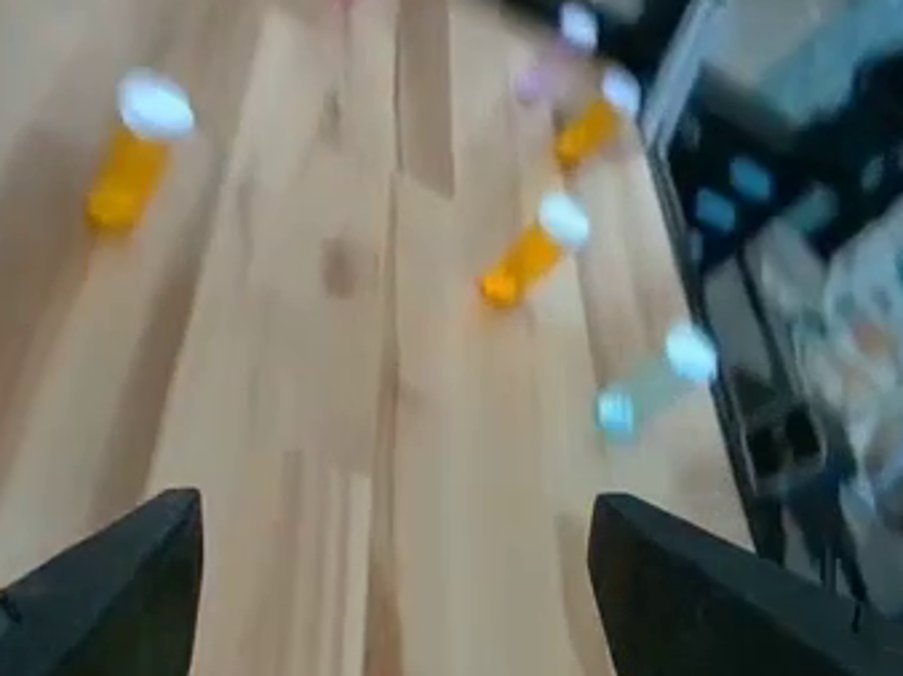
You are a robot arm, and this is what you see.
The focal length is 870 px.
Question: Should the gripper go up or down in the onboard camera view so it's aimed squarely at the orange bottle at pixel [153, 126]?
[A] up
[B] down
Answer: A

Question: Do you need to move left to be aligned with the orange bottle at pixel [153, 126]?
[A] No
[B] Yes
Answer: B

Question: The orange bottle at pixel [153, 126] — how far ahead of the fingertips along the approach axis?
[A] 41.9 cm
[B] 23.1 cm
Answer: B

